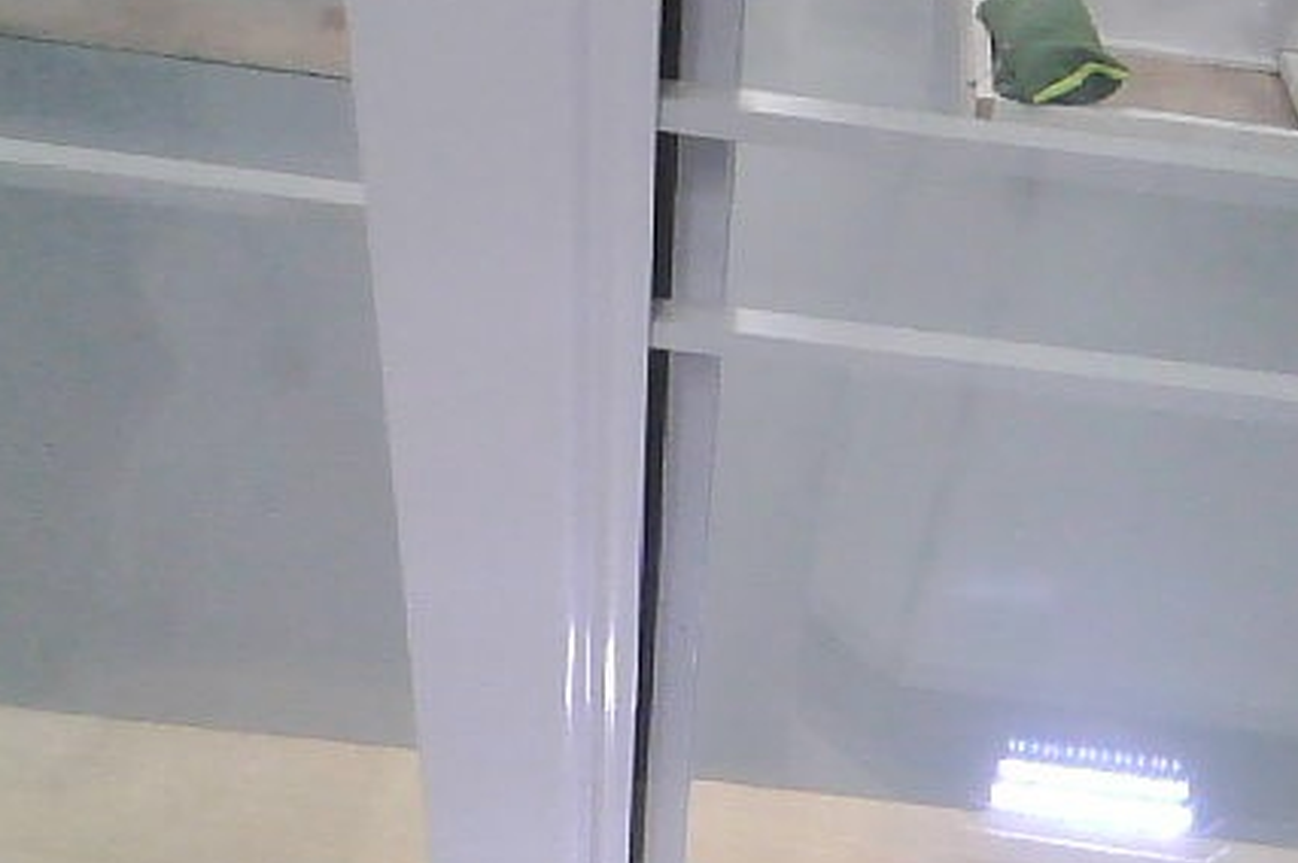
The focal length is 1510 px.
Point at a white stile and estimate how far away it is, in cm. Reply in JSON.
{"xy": [506, 390], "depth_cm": 44.4}
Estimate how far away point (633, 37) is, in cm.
37.7
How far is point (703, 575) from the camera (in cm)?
51.0
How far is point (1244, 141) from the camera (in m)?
0.395
